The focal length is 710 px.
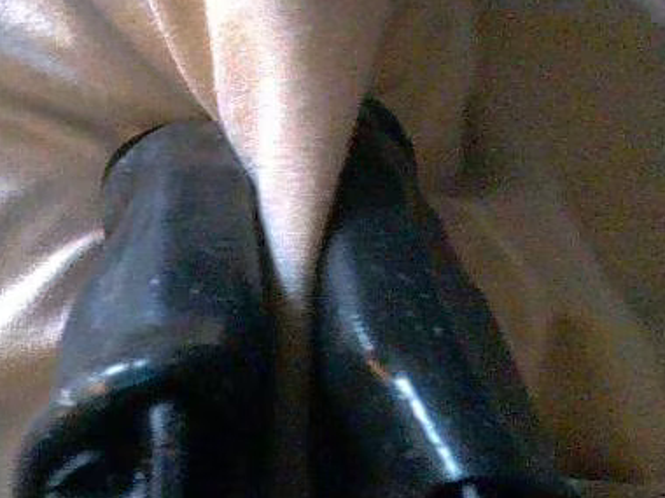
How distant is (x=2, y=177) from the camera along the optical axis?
81 mm

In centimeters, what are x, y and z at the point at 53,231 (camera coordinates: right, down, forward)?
(-3.4, -0.2, 8.2)

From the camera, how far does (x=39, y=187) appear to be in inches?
3.24

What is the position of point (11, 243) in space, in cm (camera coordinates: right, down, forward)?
(-3.9, -0.1, 8.1)

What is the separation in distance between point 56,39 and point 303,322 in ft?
0.152

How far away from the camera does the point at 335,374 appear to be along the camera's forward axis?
0.057m

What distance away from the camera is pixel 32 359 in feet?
0.259

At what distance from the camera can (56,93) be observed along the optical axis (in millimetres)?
81

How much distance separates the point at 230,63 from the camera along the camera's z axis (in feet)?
0.204

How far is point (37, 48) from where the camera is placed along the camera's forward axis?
0.255ft

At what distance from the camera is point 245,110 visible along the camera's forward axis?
62mm

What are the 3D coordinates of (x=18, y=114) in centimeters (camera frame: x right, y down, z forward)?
(-3.9, -1.7, 8.1)

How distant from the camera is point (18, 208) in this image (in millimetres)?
82
